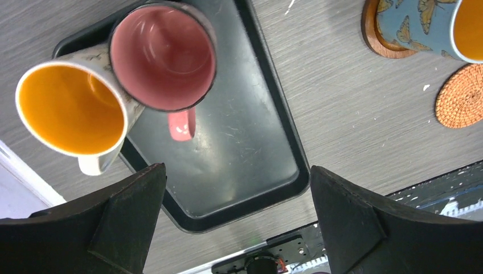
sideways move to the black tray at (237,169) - Left by 0.004 meters.
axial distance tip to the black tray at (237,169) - 0.137 meters.
